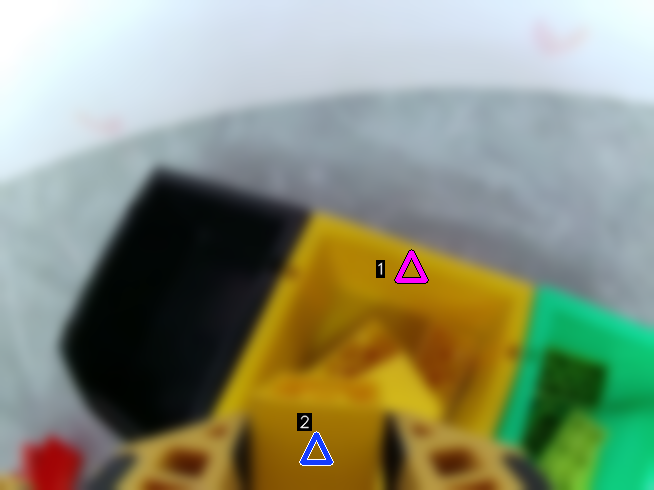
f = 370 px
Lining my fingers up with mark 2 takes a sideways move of 0.2 centimeters to the left.
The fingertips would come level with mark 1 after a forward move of 9.2 centimeters.
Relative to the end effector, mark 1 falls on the right.
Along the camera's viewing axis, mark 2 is 7.3 centimeters out.
